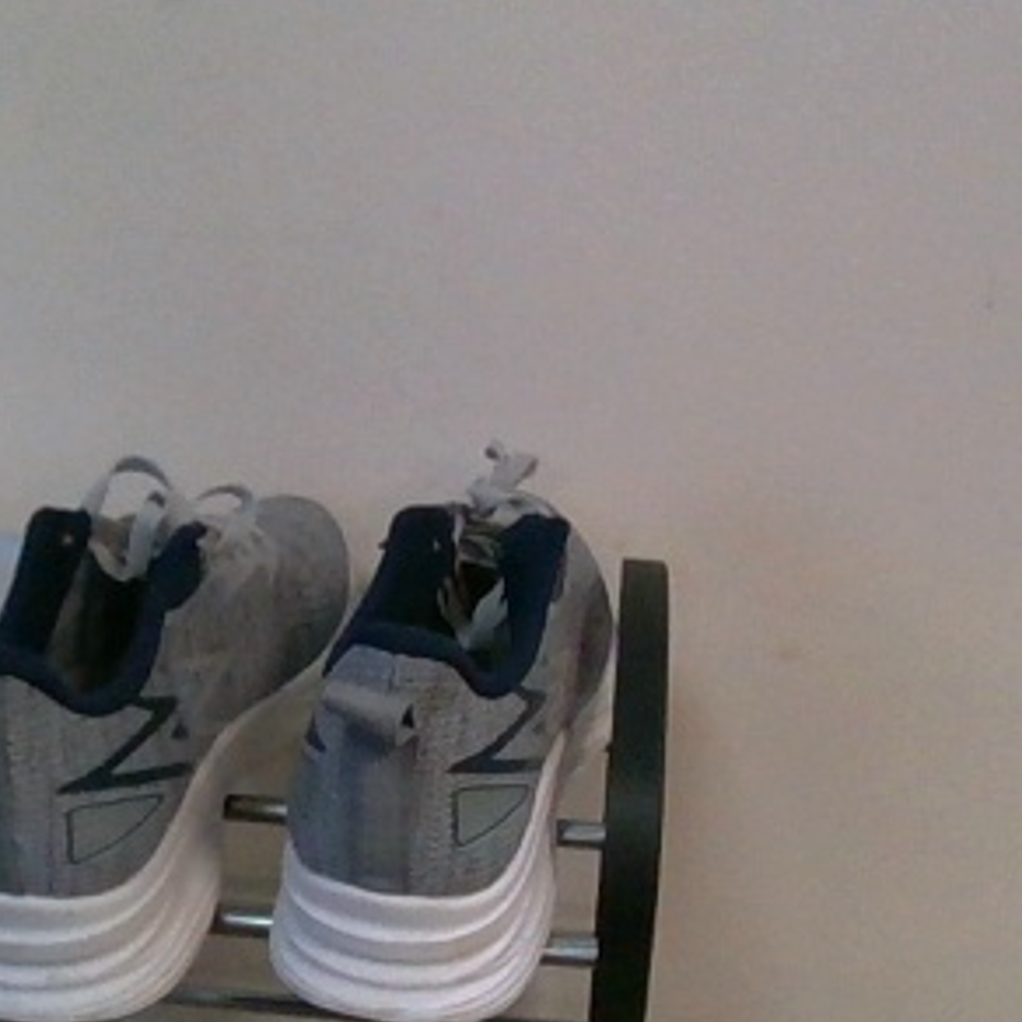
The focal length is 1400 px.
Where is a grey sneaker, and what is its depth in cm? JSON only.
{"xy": [467, 666], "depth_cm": 41.6}
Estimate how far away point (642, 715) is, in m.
0.430
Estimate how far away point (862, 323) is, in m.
0.528
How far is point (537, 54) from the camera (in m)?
0.496
